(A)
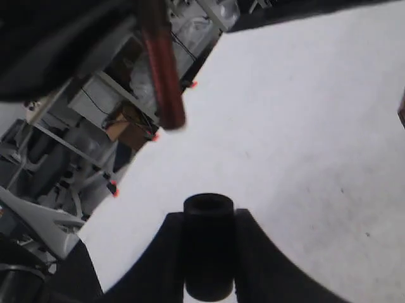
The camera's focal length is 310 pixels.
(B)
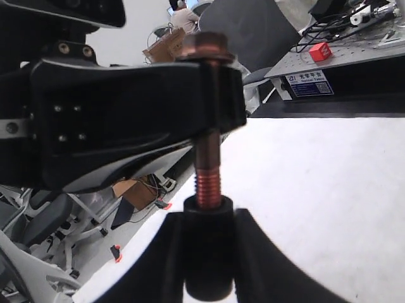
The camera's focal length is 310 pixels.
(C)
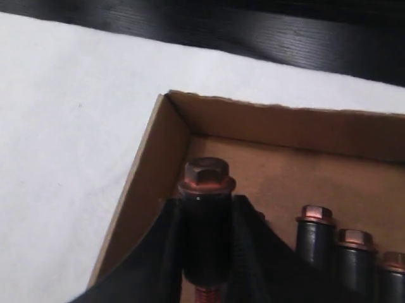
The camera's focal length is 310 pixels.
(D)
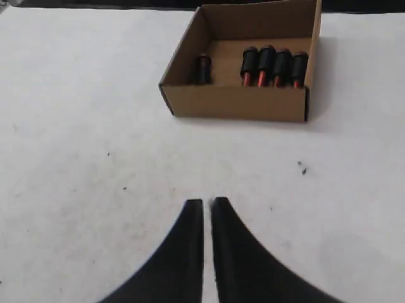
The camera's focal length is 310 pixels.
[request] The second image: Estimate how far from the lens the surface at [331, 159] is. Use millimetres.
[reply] 511 mm
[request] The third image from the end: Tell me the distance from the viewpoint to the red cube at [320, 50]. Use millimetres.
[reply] 675 mm
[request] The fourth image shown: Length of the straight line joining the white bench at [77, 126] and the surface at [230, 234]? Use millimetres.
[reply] 320 mm
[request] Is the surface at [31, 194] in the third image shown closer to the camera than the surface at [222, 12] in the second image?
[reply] yep
